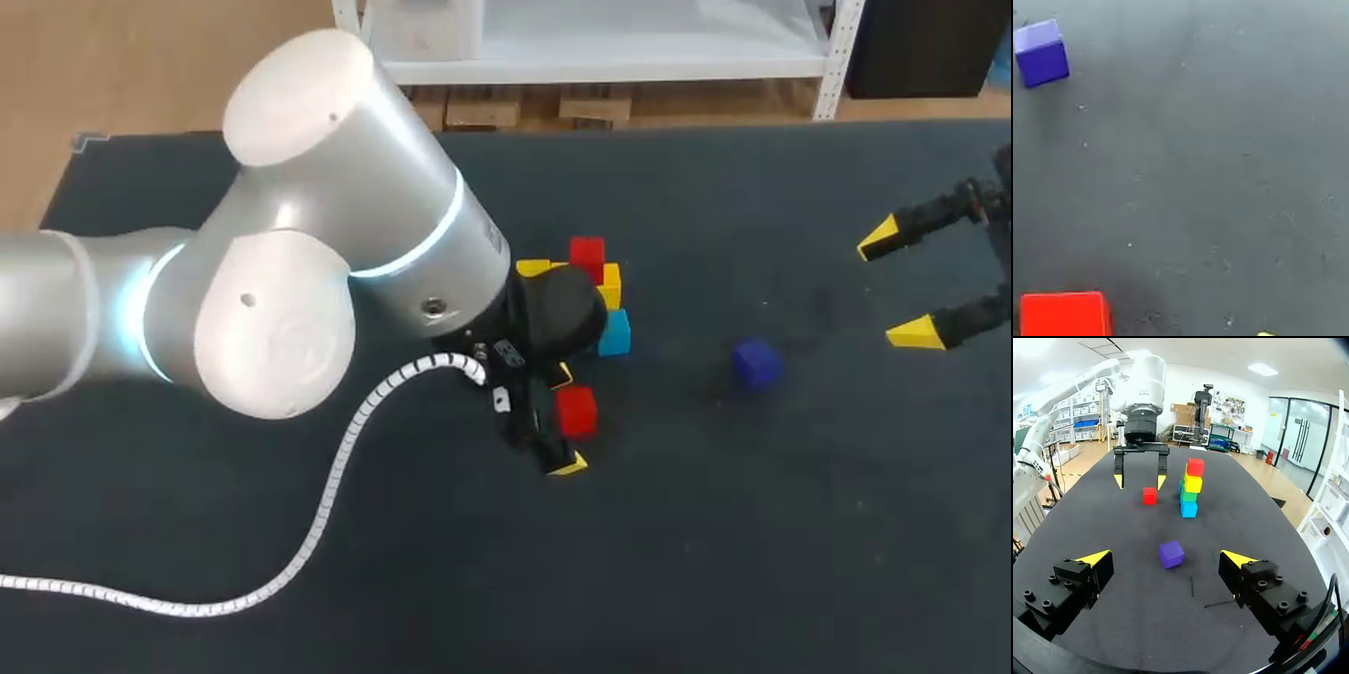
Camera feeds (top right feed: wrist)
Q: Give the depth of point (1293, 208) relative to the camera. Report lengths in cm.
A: about 17.7 cm
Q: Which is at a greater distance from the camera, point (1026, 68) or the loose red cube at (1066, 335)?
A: point (1026, 68)
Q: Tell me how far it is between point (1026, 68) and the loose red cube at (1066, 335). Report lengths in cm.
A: about 16.2 cm
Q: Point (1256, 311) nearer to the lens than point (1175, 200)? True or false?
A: true
